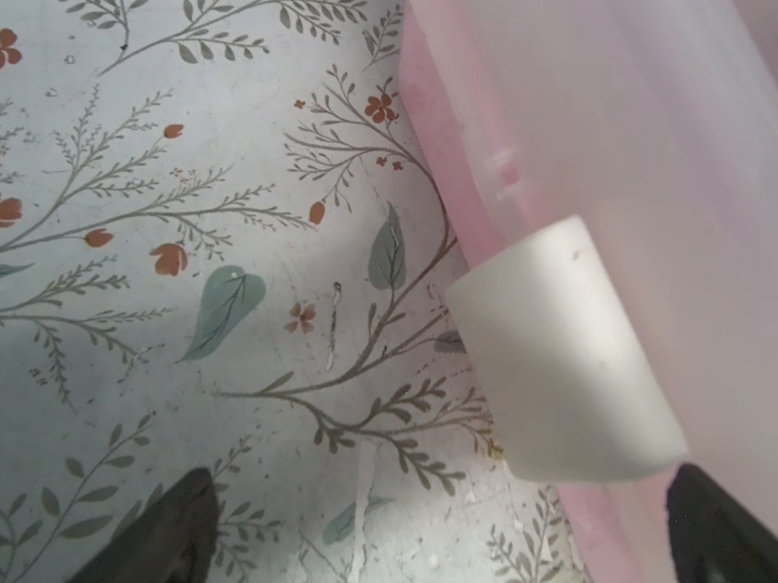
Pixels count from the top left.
offset from gripper axis to the frosted lid at column 718, row 88:
Right by 45 millimetres / up by 71 millimetres
gripper advance needed to reach the white latch at column 562, row 355:
12 millimetres
camera depth of the frosted lid at column 718, row 88:
76 millimetres
the white latch at column 562, row 355 lateral position vs fingertips:
Right by 25 millimetres
the white latch at column 562, row 355 vertical displacement from TCP boresight, wrist camera:
Up by 23 millimetres
